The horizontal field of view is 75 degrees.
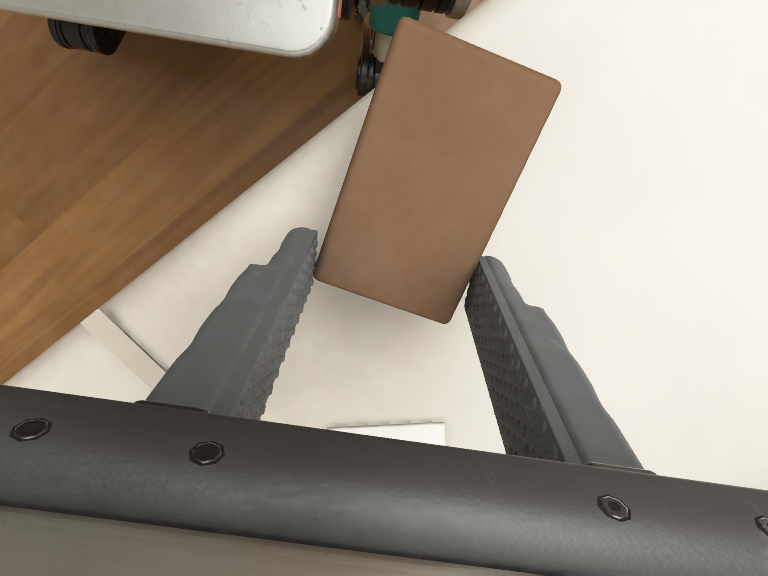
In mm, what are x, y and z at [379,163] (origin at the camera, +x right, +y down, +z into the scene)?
(-2, -45, 181)

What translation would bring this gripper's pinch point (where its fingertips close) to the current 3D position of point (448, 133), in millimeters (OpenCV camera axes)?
(19, -46, -32)

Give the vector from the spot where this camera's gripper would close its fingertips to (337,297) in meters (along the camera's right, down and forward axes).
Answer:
(-0.028, 0.013, 0.055)

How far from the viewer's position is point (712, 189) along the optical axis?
9.29 inches

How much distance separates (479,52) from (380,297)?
9.5 cm

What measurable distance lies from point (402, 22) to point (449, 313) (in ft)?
0.351

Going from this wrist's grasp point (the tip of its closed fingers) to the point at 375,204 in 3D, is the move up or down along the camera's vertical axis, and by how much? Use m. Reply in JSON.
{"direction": "up", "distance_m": 0.023}

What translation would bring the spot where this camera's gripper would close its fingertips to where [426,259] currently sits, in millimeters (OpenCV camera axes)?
(13, -3, -13)

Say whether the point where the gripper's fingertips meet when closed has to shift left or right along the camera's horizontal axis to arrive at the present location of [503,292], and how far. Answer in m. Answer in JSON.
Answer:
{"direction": "right", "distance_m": 0.037}

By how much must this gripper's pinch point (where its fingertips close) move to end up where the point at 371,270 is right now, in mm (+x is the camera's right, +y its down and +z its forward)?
(-9, 1, -11)

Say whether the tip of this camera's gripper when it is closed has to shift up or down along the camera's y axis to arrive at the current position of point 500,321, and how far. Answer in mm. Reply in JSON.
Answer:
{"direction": "down", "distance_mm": 18}

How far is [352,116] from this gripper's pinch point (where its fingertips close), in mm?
78

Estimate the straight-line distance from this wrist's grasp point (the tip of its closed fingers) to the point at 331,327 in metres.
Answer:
0.076

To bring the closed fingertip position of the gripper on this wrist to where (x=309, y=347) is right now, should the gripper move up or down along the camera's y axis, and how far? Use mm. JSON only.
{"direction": "down", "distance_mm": 40}

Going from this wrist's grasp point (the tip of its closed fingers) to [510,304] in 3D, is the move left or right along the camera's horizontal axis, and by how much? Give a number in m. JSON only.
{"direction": "right", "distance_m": 0.037}

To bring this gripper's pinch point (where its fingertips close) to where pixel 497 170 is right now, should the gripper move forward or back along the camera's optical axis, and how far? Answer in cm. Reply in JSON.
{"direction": "back", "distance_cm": 2.8}

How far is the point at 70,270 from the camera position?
1.048 meters

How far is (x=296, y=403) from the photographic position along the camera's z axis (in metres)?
0.291

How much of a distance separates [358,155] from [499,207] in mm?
55

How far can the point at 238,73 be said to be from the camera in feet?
2.912
